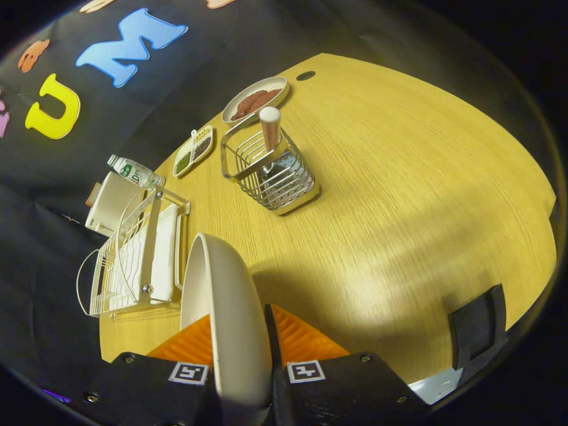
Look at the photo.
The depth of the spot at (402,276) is seventeen centimetres.
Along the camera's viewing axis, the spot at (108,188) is fifty centimetres out.
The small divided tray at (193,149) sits fifty-four centimetres from the camera.
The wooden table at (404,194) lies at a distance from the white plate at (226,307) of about twenty-two centimetres.
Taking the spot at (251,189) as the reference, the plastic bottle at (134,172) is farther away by twenty-five centimetres.
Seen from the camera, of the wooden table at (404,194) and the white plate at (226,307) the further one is the wooden table.
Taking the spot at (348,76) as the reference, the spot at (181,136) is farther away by thirty-two centimetres.
